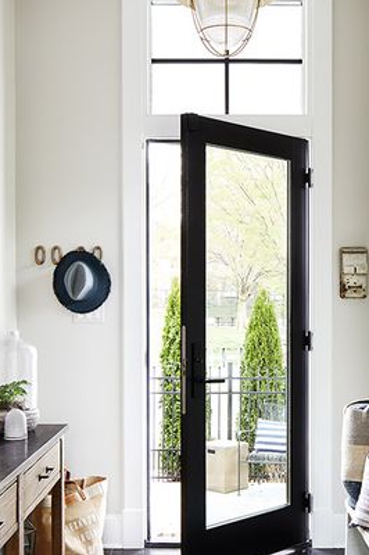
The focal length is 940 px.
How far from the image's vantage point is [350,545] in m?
3.55

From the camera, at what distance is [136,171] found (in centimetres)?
493

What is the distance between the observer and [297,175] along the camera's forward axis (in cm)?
480

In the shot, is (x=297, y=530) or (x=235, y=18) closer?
(x=235, y=18)

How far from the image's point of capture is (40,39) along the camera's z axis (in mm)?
4963

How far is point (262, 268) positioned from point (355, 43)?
1.35 m

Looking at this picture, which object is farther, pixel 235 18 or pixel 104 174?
pixel 104 174

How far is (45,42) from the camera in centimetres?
496

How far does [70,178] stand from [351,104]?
1541 millimetres

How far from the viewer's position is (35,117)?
16.3 feet

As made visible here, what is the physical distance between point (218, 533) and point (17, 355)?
48.8 inches

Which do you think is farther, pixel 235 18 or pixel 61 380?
pixel 61 380

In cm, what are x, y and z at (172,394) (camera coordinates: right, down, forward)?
(-6, 62, 505)

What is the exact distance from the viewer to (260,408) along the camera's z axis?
15.2 feet

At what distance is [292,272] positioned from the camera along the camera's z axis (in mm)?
4693

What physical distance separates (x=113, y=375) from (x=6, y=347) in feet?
2.67

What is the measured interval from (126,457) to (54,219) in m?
1.29

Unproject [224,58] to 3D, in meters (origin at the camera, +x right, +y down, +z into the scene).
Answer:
(0.21, -1.16, 4.95)

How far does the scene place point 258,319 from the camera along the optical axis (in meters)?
4.61

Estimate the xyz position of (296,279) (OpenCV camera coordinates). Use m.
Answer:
(0.56, 0.01, 4.73)

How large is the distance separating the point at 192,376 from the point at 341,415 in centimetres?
105
